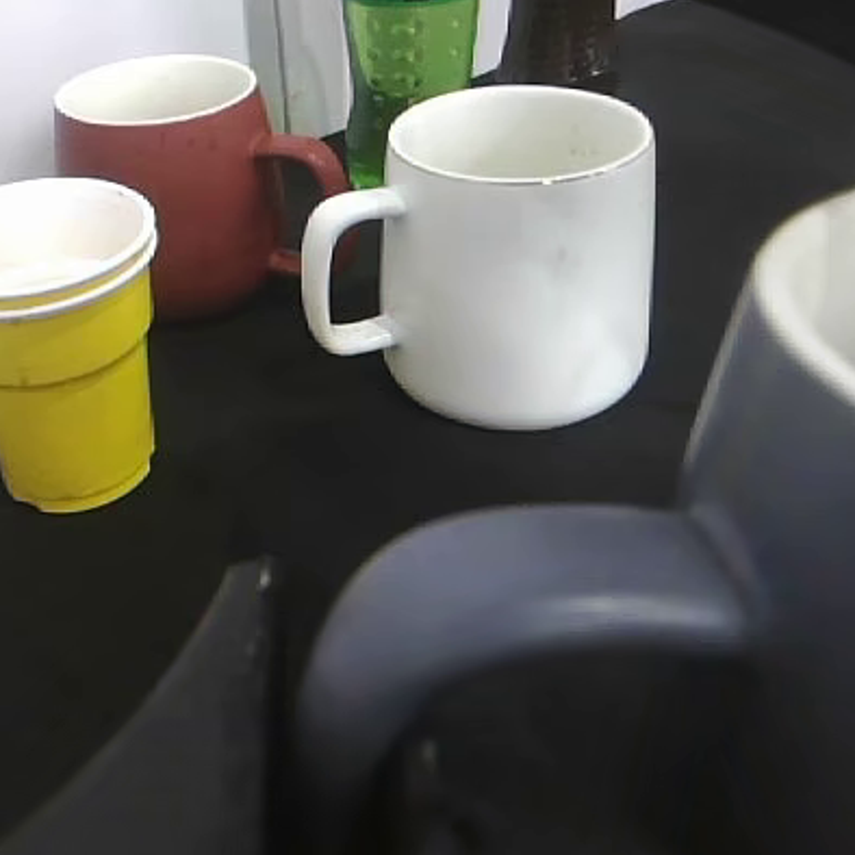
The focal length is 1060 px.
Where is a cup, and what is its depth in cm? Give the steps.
Location: (515, 202)
Edge pixels: (302, 251), (651, 261)
Span in pixels = √((651 − 302)² + (261 − 251)²) = 349 px
Real span ≈ 10.8 cm
Distance = focal length × real span / span in pixels = 1060 × 10.8 / 349 = 32.8 cm
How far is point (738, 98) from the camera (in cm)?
55.3
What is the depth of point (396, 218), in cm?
33.3
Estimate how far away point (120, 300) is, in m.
0.29
